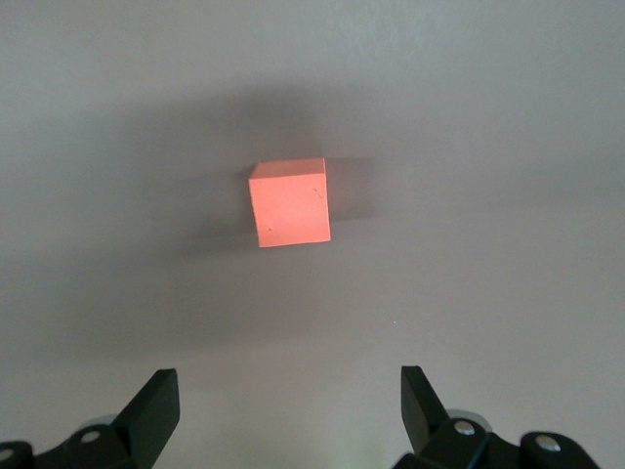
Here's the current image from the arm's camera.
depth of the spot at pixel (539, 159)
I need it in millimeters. Estimated at 365mm.
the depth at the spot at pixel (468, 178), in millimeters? Estimated at 373mm.
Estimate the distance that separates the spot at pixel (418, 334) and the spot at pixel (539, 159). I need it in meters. Around 0.230m, point to point.
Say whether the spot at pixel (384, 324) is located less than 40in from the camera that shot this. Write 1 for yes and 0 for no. 1
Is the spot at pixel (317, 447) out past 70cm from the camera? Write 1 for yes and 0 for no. 0
